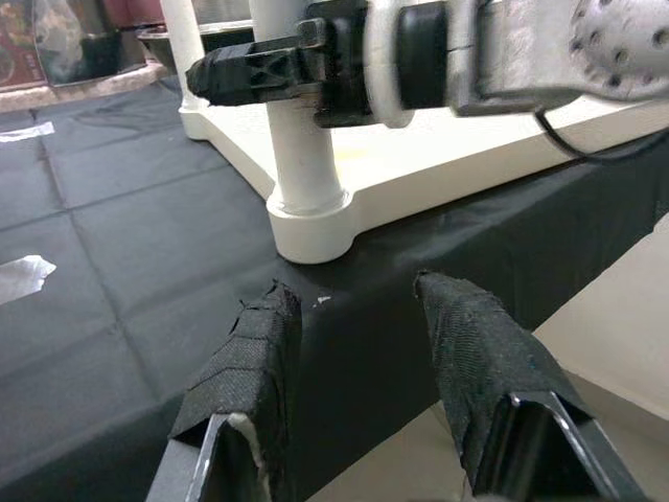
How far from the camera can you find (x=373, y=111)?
189 millimetres

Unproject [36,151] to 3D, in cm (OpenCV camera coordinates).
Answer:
(-39.4, -12.6, 55.4)

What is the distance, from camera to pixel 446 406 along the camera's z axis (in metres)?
0.086

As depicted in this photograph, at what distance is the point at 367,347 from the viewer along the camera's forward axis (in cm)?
24.4

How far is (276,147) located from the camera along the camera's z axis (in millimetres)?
248

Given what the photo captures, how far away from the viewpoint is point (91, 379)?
213mm

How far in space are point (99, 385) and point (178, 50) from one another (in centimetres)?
39.1

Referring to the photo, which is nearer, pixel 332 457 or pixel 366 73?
pixel 366 73

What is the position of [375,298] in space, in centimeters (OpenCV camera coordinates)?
(2.1, 2.9, 24.6)

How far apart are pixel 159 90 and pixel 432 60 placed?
0.791 meters

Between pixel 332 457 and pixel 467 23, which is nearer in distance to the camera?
pixel 467 23

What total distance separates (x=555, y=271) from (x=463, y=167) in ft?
0.393

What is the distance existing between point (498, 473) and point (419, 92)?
152 millimetres

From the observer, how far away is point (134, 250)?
0.322m

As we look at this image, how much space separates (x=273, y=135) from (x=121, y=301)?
0.141m

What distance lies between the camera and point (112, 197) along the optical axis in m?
0.410

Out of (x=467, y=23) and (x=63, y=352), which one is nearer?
(x=467, y=23)

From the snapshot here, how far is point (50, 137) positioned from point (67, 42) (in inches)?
24.16

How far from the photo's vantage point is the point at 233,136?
0.433 meters

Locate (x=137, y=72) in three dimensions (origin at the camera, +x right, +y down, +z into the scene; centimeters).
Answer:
(-54.4, -47.3, 115.2)

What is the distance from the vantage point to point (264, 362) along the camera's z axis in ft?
0.235

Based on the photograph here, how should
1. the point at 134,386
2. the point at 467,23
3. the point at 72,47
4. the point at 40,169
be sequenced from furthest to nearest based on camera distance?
the point at 72,47 > the point at 40,169 > the point at 134,386 > the point at 467,23

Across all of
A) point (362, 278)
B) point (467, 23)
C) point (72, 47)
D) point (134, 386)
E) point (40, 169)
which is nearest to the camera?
point (467, 23)
